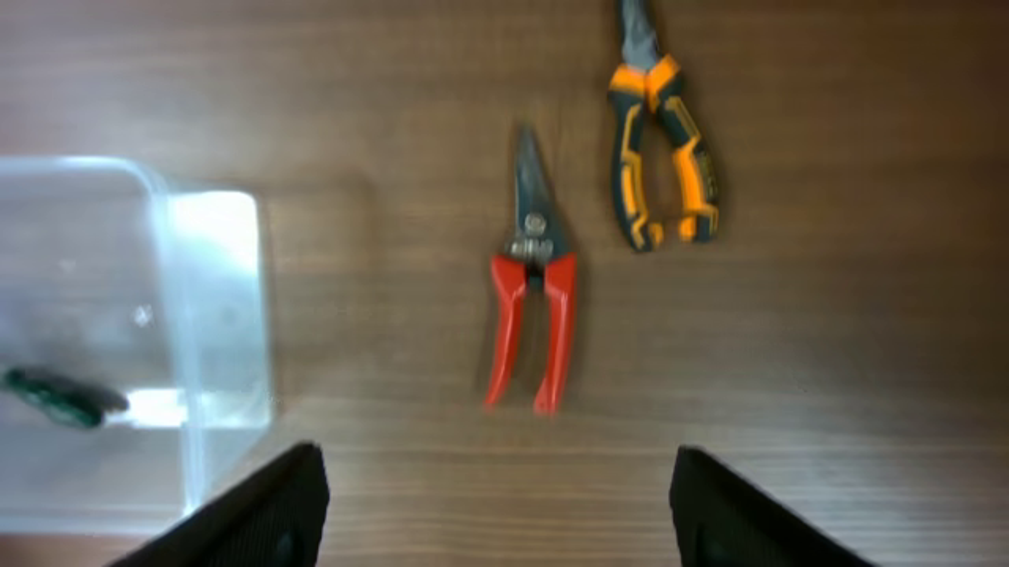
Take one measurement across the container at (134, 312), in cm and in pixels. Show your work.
True size ~ 26.2 cm
Opposite edges: (136, 164), (136, 533)
Apparent size = 533 - 164 = 369 px
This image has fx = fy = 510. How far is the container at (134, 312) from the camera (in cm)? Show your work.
Depth = focal length * true size / apparent size = 510 * 26.2 / 369 = 36.2 cm
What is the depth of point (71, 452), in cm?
36.1
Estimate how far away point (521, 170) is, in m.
0.306
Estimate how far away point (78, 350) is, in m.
0.348
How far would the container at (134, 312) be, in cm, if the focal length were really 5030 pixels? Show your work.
Depth = focal length * true size / apparent size = 5030 * 26.2 / 369 = 357.1 cm
